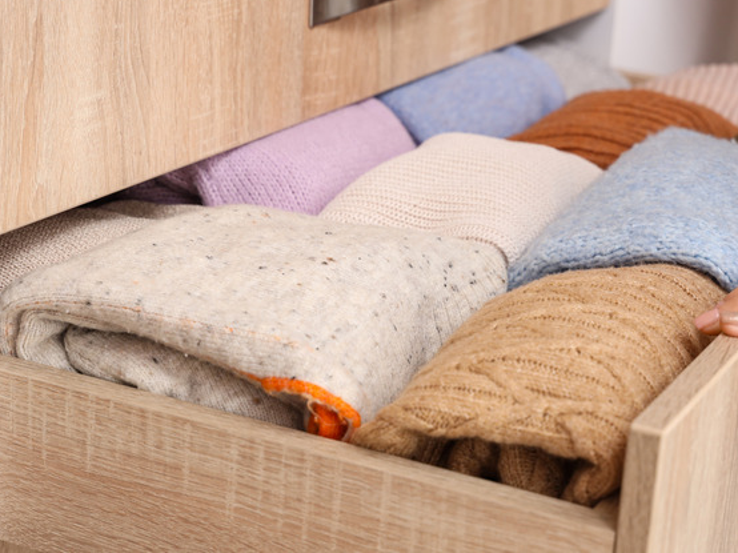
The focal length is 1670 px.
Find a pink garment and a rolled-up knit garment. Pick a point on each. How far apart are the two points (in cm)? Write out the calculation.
Pink garment: at (288, 163), depth ≈ 115.6 cm
Rolled-up knit garment: at (261, 301), depth ≈ 89.1 cm
Offset in the image plane ≈ 9.1 cm
Depth offset = 115.6 - 89.1 = 26.5 cm
Total distance = √(offset in the image plane² + depth offset²) = √(9.1² + 26.5²) = 28.0 cm
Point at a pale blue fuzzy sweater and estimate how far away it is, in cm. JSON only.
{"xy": [674, 213], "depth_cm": 101.7}
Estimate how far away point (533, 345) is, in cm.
85.5
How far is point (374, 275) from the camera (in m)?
0.935
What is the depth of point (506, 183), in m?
1.131
